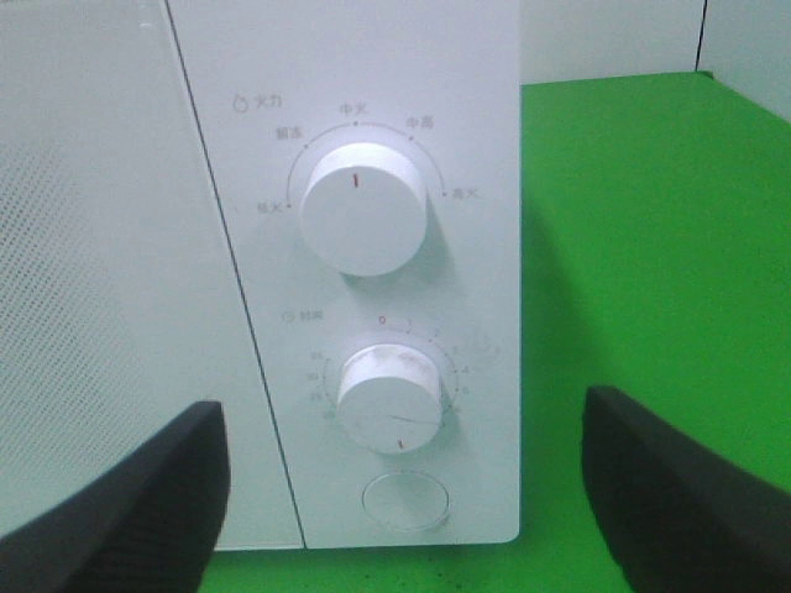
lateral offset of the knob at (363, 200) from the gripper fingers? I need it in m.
left by 0.012 m
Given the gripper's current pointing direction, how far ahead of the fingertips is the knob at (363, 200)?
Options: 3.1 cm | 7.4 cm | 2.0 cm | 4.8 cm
7.4 cm
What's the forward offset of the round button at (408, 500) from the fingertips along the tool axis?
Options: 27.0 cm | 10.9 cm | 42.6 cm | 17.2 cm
10.9 cm
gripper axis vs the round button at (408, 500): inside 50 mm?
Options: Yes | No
No
